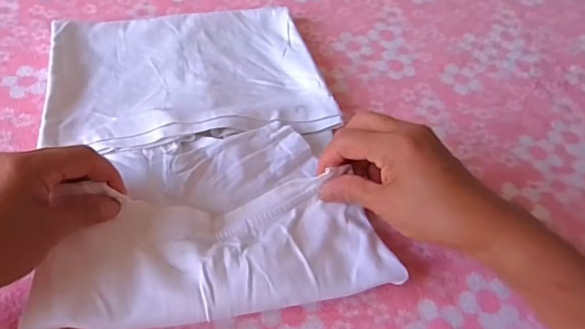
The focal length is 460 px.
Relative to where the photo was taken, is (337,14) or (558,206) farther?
(337,14)

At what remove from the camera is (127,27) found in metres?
0.47

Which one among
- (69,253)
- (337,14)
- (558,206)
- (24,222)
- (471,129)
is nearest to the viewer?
(24,222)

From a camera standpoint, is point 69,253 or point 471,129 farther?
point 471,129

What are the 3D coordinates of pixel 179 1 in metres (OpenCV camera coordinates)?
(-0.133, -0.191, 0.530)

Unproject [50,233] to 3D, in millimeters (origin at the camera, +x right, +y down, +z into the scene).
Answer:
(-151, 43, 273)

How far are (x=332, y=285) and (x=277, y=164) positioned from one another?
0.12m

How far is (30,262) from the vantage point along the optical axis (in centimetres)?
26.4

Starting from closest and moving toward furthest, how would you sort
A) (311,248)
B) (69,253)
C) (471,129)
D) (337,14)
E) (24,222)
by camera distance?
1. (24,222)
2. (69,253)
3. (311,248)
4. (471,129)
5. (337,14)

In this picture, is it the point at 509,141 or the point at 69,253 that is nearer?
the point at 69,253

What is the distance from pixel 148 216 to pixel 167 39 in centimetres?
21.8

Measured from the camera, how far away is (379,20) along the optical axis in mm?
557

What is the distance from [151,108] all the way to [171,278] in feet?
0.56

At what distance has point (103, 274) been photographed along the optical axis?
28.6 cm

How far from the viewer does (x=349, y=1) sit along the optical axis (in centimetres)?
57.4

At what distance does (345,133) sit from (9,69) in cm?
33.1

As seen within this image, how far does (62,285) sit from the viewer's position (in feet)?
0.90

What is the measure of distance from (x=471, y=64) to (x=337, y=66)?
15.2cm

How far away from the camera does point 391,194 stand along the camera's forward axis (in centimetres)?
32.3

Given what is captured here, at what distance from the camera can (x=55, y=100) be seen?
387 mm

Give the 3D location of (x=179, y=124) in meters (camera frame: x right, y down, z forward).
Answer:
(-0.096, -0.034, 0.382)

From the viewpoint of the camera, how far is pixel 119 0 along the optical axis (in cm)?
51.7

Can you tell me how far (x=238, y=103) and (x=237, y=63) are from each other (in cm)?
6.2
